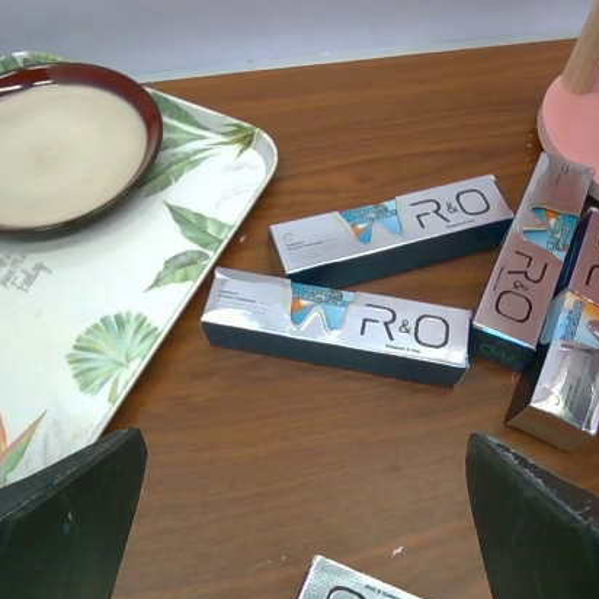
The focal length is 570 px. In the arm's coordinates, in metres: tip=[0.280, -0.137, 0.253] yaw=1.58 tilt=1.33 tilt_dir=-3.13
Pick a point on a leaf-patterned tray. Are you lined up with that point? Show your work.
Leaf-patterned tray: at (3, 348)
Spot straight below the gripper: (311, 561)
Error right in the image ≈ -0.229 m
Error up in the image ≈ 0.151 m
Image right, in the arm's axes = (cos(yaw), sin(yaw)) = (cos(1.58), sin(1.58)) = (-0.009, 1.000)
Image up, in the arm's axes = (-sin(yaw), cos(yaw)) = (-1.000, -0.009)
Move = error right · image right + error up · image up = -0.229 · (-0.009, 1.000) + 0.151 · (-1.000, -0.009) = (-0.149, -0.230) m
Target = tip + move = (0.280, -0.137) + (-0.149, -0.230) = (0.131, -0.367) m
Length of the move = √((-0.149)² + (-0.230)²) = 0.274 m
Lined up (within 0.02 m)? 0.274 ≥ 0.02, so no
